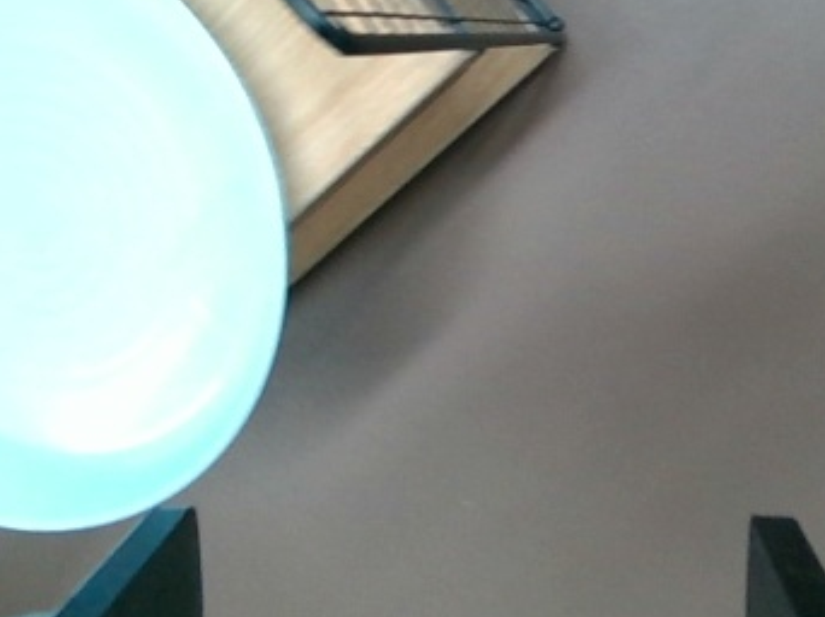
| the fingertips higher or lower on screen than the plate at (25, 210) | lower |
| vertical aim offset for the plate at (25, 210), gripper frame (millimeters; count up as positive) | 42 |
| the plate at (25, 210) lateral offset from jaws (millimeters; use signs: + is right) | -145 |
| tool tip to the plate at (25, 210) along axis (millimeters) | 124 |
